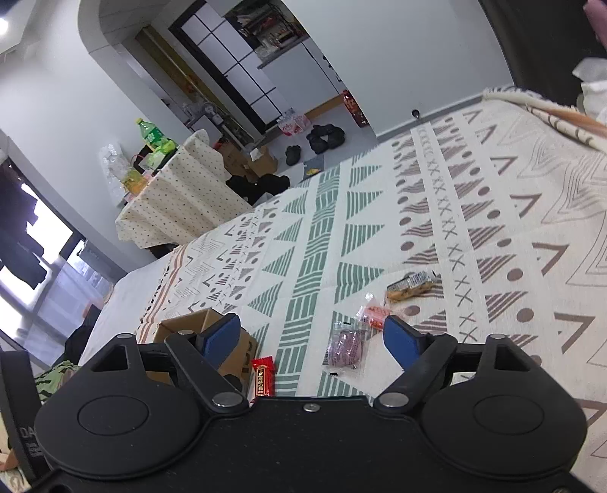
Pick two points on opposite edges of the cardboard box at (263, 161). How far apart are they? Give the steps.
Physical span ~ 19.5 cm
Edges: (252, 170), (272, 156)
Apparent span = sqrt((272 - 252)**2 + (170 - 156)**2) = 24 px
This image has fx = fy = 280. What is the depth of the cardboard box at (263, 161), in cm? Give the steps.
Distance = focal length * physical span / apparent span = 280 * 19.5 / 24 = 227.5 cm
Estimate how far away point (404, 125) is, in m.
1.379
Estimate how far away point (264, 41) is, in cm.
231.2
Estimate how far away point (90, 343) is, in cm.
106.6
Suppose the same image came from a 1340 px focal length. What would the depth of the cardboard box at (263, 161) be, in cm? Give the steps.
Distance = focal length * physical span / apparent span = 1340 * 19.5 / 24 = 1088.8 cm
